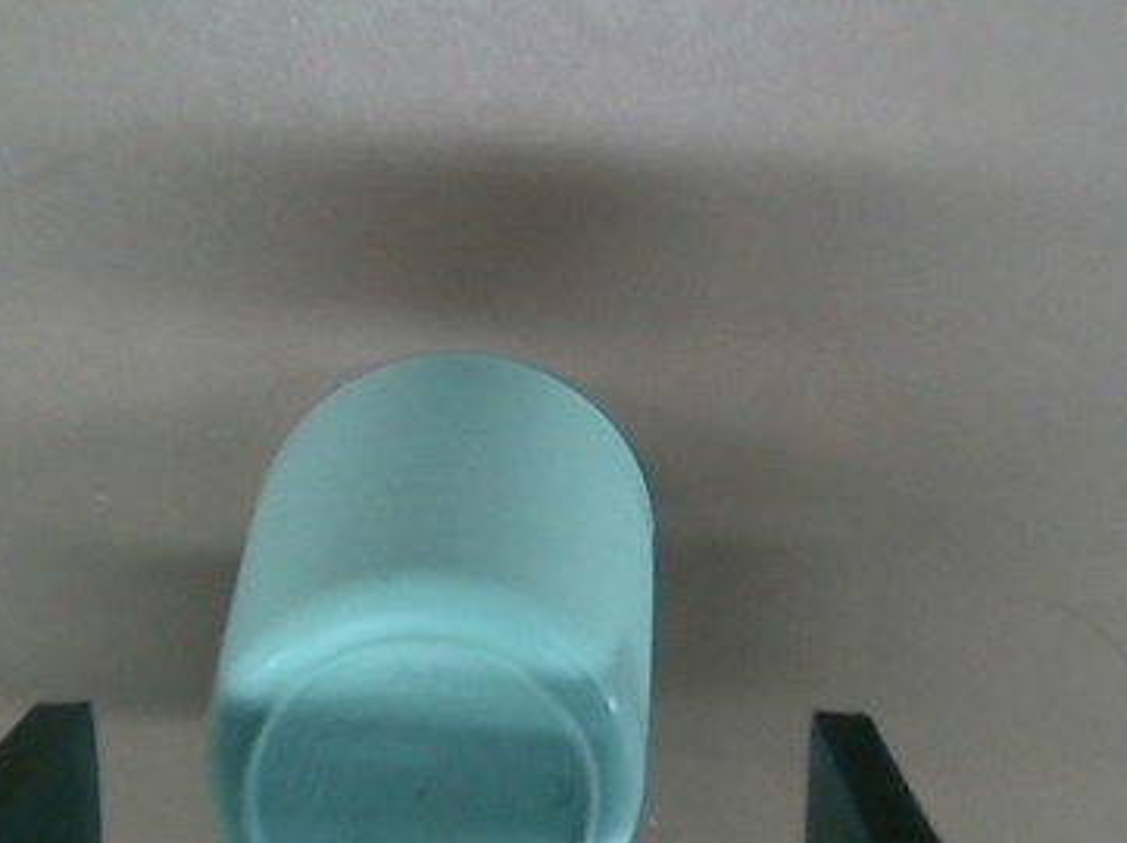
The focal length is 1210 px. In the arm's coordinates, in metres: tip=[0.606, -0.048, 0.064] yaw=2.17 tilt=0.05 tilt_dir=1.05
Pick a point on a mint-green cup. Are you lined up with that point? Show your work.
Mint-green cup: pixel (438, 754)
Where the gripper would land: (465, 741)
Error right in the picture ≈ -0.002 m
Error up in the picture ≈ 0.005 m
Picture right, in the arm's axes = (cos(yaw), sin(yaw)) = (cos(2.17), sin(2.17)) = (-0.564, 0.826)
Picture up, in the arm's axes = (-sin(yaw), cos(yaw)) = (-0.826, -0.564)
Move = error right · picture right + error up · picture up = -0.002 · (-0.564, 0.826) + 0.005 · (-0.826, -0.564) = (-0.003, -0.004) m
New position = tip + move = (0.606, -0.048) + (-0.003, -0.004) = (0.603, -0.052) m
Distance to move = √((-0.003)² + (-0.004)²) = 0.005 m
Lined up (within 0.02 m)? 0.005 < 0.02, so yes
